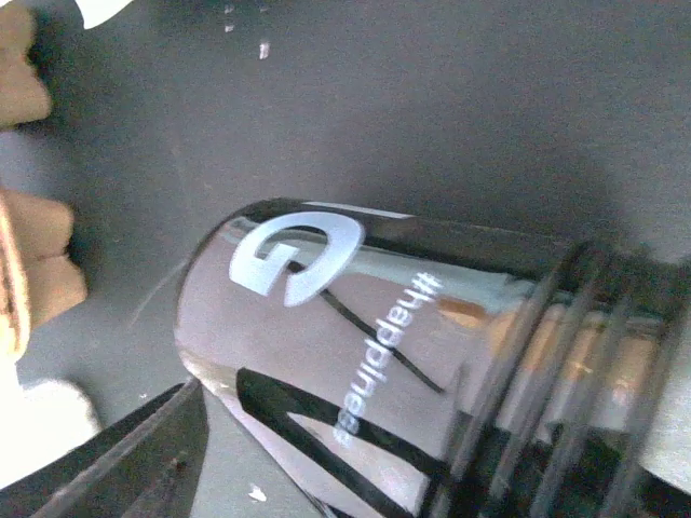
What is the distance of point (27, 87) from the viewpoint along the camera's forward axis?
22.5cm

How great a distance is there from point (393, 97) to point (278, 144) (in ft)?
0.165

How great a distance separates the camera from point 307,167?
159 mm

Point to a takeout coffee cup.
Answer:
[356,356]

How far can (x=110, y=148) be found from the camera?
0.218 m

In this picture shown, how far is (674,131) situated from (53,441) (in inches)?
13.05

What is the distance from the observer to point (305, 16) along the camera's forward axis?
14.9 cm

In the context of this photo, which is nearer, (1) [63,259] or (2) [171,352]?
(2) [171,352]

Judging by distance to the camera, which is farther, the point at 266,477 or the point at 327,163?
the point at 266,477

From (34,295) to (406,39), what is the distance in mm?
215

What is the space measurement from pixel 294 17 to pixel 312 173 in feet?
0.183

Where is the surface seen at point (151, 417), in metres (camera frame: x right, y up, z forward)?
(-0.034, -0.027, 0.073)

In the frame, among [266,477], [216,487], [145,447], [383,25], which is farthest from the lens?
[216,487]

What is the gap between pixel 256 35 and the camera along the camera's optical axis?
6.33 inches

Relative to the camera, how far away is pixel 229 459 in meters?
0.212

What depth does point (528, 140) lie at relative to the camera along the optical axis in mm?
120

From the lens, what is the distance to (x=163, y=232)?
0.208 metres

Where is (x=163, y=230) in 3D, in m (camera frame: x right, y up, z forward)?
(-0.090, 0.016, 0.207)
